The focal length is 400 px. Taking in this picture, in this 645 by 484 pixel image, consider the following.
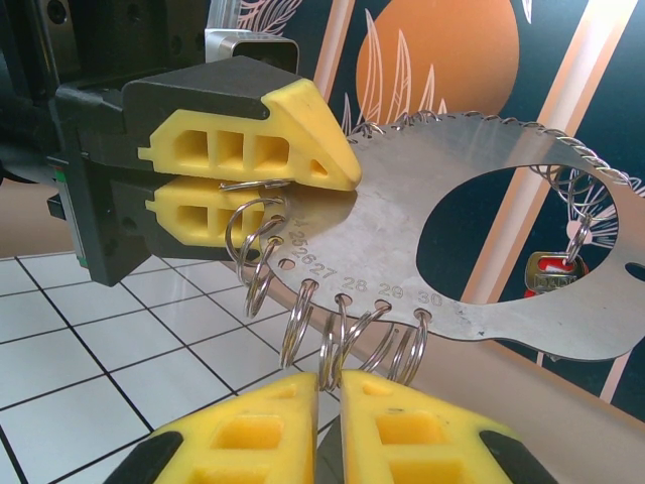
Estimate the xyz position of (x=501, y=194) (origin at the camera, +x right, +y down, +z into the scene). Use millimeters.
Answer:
(223, -65, 493)

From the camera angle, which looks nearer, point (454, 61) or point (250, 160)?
point (250, 160)

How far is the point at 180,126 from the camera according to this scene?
108 mm

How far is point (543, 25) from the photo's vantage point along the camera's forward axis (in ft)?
1.46

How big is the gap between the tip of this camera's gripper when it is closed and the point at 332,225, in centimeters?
5.1

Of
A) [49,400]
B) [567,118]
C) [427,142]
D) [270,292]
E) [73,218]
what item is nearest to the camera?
[73,218]

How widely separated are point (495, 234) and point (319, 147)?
0.45m

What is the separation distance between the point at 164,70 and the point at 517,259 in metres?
0.46

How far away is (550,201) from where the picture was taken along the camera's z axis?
461 millimetres

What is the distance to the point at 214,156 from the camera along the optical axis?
114 mm

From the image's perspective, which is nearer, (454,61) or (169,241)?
(169,241)

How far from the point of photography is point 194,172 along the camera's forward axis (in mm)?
116

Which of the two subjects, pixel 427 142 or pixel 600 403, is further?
pixel 600 403

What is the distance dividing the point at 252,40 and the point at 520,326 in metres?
0.17

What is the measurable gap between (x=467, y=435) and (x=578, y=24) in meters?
0.52

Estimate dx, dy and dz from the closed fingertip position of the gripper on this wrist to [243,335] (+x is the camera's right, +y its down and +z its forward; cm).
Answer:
(-11.5, 9.3, 47.8)

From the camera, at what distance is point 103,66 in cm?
12.4

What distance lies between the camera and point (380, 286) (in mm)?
107

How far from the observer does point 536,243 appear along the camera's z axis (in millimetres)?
473

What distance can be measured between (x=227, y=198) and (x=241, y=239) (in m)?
0.01

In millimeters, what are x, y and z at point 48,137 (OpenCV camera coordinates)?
(-85, -34, 122)

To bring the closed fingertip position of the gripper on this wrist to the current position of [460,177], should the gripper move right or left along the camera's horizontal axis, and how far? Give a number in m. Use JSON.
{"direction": "right", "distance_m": 0.051}

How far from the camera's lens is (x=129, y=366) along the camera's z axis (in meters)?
0.45

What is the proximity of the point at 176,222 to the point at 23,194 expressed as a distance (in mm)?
656

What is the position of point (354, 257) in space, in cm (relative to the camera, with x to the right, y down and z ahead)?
(0.9, 0.3, 11.5)

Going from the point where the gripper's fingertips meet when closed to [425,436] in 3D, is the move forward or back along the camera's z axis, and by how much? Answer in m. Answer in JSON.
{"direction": "back", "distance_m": 0.023}

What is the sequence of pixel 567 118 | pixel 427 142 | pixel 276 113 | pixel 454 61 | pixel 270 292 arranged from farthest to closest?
pixel 270 292 > pixel 454 61 > pixel 567 118 > pixel 427 142 > pixel 276 113
